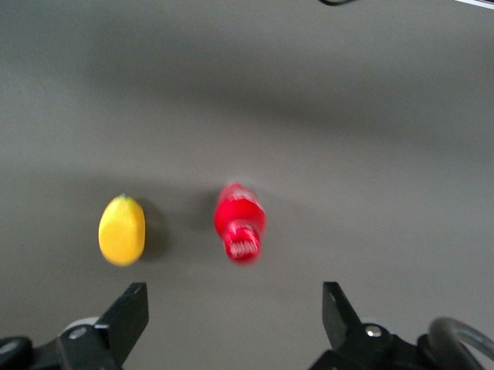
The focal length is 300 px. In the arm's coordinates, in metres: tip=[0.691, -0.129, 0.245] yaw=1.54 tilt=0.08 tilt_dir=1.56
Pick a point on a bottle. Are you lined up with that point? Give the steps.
Bottle: at (239, 213)
Where the gripper would land: (230, 245)
Gap right in the image: about 0.009 m
Gap up in the image: about 0.014 m
Image right, in the arm's axes = (cos(yaw), sin(yaw)) = (cos(1.54), sin(1.54)) = (0.031, 1.000)
Image up, in the arm's axes = (-sin(yaw), cos(yaw)) = (-1.000, 0.031)
Move = gap right * image right + gap up * image up = 0.009 * (0.031, 1.000) + 0.014 * (-1.000, 0.031) = (-0.014, 0.009) m
Goal = tip + move = (0.691, -0.129) + (-0.014, 0.009) = (0.677, -0.120) m
Length of the move = sqrt((-0.014)^2 + 0.009^2) = 0.017 m
Lined up (within 0.02 m)? 0.017 < 0.02, so yes
